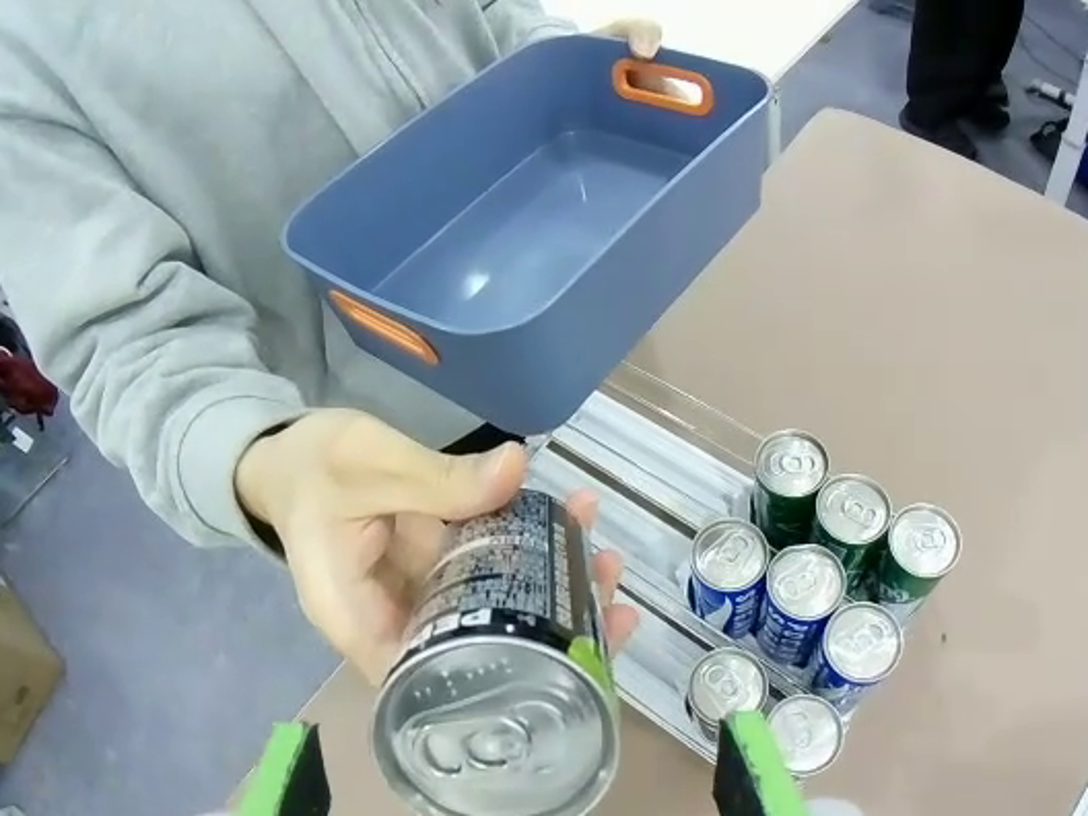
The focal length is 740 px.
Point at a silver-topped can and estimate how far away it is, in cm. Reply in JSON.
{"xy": [728, 561], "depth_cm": 47.1}
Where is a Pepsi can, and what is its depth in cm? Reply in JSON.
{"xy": [860, 650], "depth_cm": 42.0}
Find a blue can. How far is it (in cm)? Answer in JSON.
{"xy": [804, 575], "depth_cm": 45.0}
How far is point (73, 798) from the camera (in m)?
1.605
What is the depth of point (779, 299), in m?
0.708
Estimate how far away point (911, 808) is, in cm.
48.8
